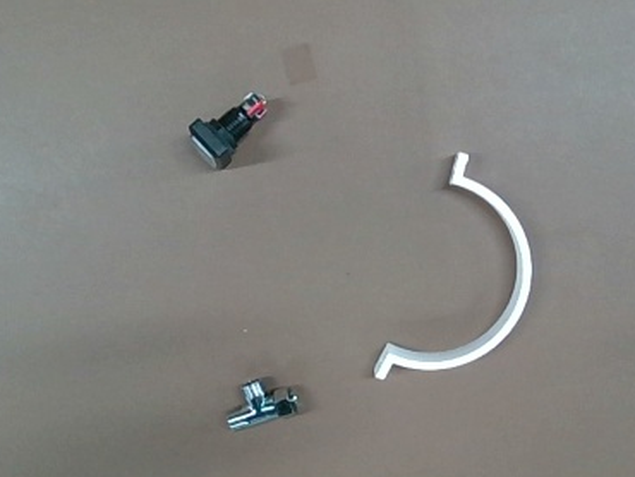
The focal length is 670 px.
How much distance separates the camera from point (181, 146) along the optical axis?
0.555 m

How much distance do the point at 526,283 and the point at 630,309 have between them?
94mm

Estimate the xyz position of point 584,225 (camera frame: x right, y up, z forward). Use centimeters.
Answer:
(21.7, 1.0, 53.2)

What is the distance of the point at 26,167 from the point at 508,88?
0.400m

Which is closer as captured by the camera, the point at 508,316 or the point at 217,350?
the point at 508,316

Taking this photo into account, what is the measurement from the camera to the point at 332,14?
0.537 meters

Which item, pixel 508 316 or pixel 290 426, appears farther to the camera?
pixel 290 426

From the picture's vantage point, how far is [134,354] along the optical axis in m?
0.572

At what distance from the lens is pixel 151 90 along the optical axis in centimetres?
55.4

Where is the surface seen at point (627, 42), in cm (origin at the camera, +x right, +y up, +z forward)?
(24.4, 15.4, 51.9)

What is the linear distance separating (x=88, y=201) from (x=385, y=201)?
0.247 metres

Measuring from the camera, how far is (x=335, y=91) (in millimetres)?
541

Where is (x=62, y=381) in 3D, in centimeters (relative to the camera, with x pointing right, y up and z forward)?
(-22.0, -12.5, 57.9)

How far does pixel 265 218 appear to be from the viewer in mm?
554

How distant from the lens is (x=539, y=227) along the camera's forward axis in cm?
53.5

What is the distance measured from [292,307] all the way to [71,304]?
18.9 centimetres

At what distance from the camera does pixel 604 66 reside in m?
0.522

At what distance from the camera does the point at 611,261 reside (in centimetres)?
53.2

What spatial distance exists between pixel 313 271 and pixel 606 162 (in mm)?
254

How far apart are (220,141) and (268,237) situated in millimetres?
91
